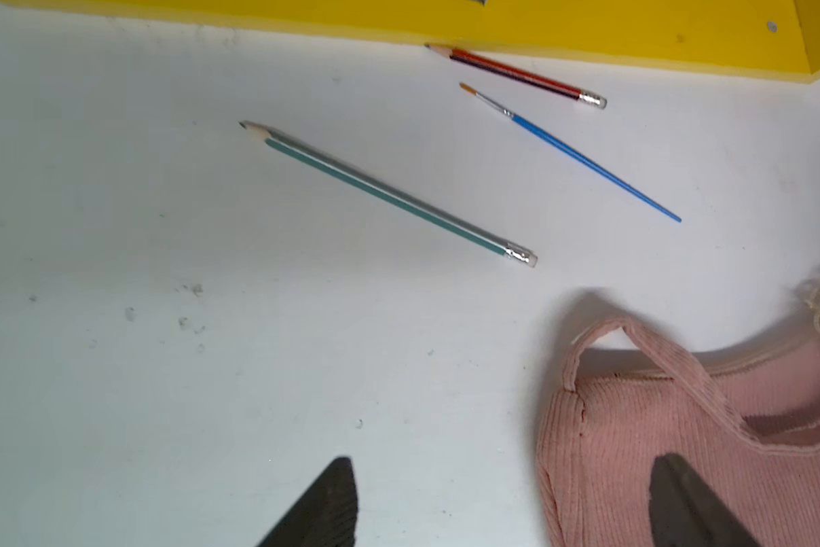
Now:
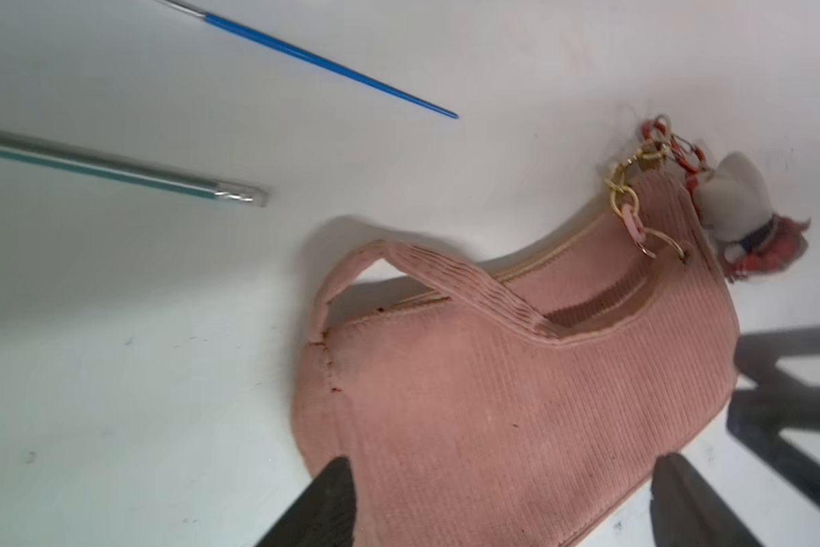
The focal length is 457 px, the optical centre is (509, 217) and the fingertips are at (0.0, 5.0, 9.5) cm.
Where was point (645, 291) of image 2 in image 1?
out of view
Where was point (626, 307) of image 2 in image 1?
out of view
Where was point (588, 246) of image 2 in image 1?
[788, 361]
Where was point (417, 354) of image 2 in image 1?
[641, 423]
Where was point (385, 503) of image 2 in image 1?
out of view
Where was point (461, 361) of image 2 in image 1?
[669, 441]
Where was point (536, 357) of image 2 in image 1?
[733, 456]
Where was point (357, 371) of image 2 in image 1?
[600, 424]
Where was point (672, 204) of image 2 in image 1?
out of view
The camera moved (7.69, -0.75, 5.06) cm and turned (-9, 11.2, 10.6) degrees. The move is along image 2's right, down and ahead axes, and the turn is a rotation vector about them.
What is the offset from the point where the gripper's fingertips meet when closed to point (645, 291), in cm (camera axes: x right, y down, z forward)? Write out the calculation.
Same point in image 1: out of view, so can't triangulate
Depth ≈ 27.5 cm
Right of the camera ≈ 8.1 cm
Down from the camera ≈ 4.2 cm
From the fingertips = (right, down, depth) − fingertips = (8.1, 4.2, 27.5) − (0.0, 5.0, 9.5) = (8.1, -0.8, 18.0) cm
Would the fingertips close on that exact spot? no
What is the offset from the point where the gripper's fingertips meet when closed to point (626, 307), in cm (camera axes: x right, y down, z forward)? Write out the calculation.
Same point in image 1: out of view, so can't triangulate
Depth ≈ 27.0 cm
Right of the camera ≈ 6.9 cm
Down from the camera ≈ 5.0 cm
From the fingertips = (right, down, depth) − fingertips = (6.9, 5.0, 27.0) − (0.0, 5.0, 9.5) = (6.9, 0.0, 17.5) cm
Would the fingertips close on that exact spot? no
